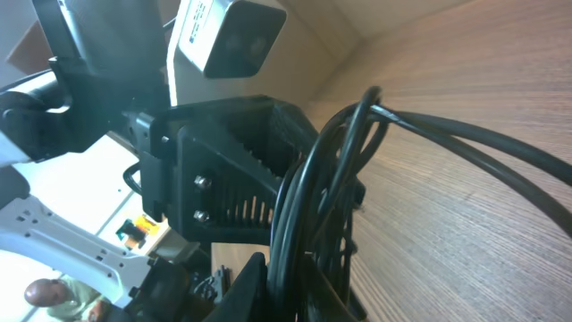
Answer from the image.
How much distance separates the camera from the point at (331, 33)?
Answer:
919 millimetres
Which object lies further away from the lens, the point at (484, 13) or the point at (140, 292)?
Answer:
the point at (484, 13)
how far away is the point at (308, 26) from the camera in this shot
Answer:
905 millimetres
